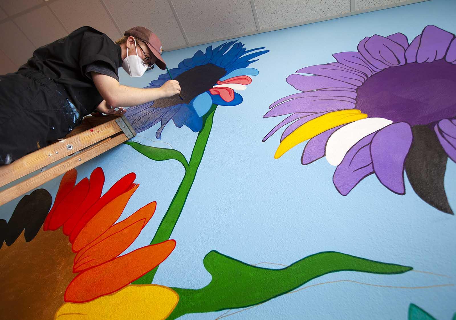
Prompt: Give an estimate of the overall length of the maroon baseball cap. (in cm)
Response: roughly 22 cm

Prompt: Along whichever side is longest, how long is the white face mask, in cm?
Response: roughly 17 cm

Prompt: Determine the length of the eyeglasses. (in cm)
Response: roughly 15 cm

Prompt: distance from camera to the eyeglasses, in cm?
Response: roughly 135 cm

